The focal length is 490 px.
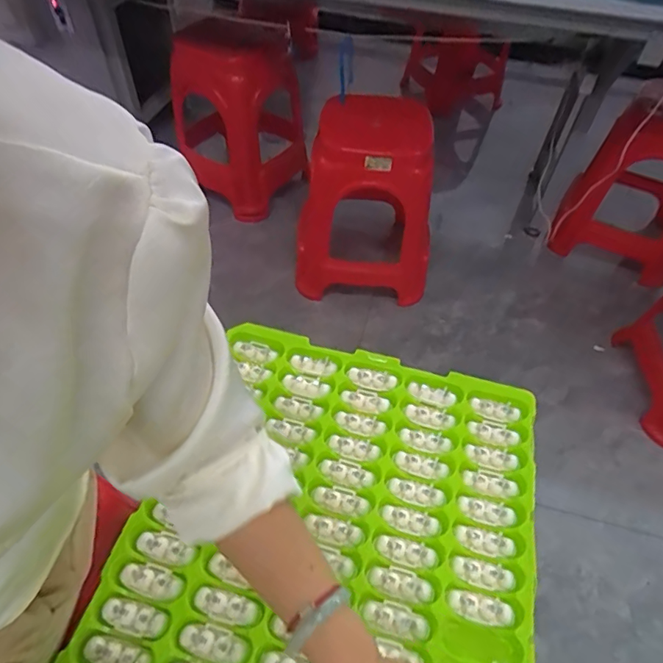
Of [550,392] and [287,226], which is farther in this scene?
[287,226]

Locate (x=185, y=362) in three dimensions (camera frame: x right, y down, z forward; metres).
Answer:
(-0.091, 0.020, 0.309)

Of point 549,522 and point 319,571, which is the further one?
point 549,522

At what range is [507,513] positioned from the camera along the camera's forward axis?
1.709ft

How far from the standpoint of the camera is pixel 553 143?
1.569 metres

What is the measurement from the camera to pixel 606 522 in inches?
43.17

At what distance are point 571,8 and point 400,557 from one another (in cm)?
111.6

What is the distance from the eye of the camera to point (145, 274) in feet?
0.768

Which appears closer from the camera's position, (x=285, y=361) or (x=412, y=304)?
(x=285, y=361)

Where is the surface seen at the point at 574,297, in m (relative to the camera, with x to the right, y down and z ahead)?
(0.800, -0.113, 1.627)

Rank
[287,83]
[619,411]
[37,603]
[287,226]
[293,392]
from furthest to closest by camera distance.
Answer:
[287,226], [287,83], [619,411], [293,392], [37,603]

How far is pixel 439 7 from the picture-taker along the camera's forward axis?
109.4cm

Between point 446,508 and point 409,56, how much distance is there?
96.14 inches

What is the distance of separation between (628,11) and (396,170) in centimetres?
55.9

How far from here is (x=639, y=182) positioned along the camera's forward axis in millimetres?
1844

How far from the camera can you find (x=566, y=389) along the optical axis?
51.24 inches

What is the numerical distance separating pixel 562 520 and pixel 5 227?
1.198 metres

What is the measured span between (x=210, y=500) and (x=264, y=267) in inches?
47.40

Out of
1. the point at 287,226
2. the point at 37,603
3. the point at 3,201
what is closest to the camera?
the point at 3,201

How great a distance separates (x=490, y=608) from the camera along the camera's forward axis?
463 mm

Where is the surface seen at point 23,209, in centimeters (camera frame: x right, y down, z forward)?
(-11.5, -4.6, 18.5)

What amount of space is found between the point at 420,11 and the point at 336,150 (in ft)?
1.159

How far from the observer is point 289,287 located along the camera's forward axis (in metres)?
1.505
